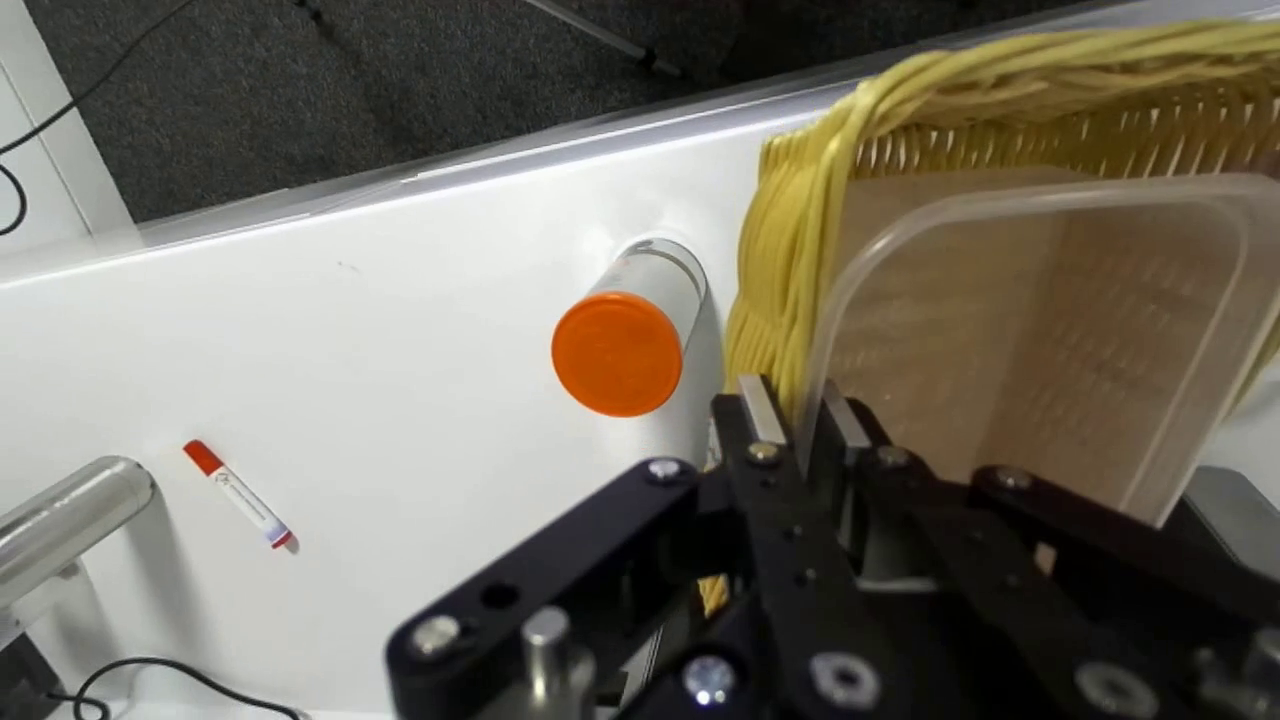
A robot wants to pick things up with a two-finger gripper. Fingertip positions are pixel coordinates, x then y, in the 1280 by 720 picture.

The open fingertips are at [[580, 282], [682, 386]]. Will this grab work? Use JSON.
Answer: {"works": true}

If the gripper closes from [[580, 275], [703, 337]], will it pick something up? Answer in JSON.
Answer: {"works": true}

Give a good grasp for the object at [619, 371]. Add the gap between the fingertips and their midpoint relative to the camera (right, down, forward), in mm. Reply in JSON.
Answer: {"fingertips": [[564, 300], [691, 378]], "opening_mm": 90, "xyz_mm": [-1, -12, 414]}

